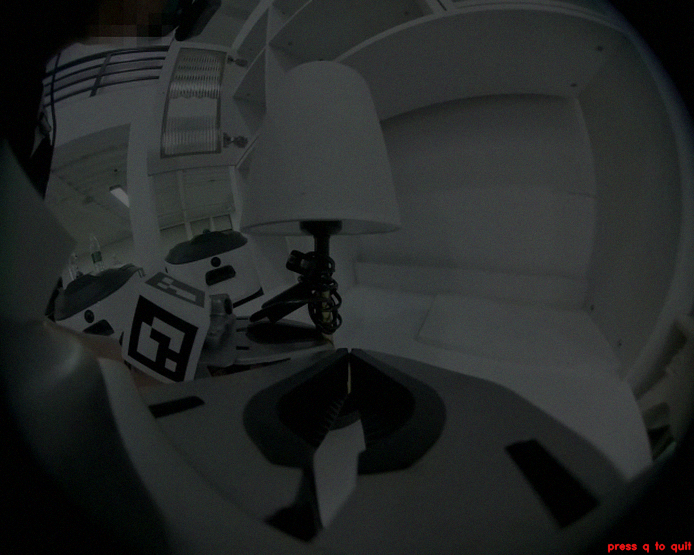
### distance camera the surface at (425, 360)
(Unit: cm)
22.9 cm

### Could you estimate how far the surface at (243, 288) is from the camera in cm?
81.3 cm

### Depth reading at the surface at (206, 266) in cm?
64.6 cm

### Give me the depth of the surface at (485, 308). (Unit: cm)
30.4 cm

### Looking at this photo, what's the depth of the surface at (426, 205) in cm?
36.7 cm

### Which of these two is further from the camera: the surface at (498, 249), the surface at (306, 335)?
the surface at (498, 249)

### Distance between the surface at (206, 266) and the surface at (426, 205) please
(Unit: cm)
94.3 cm

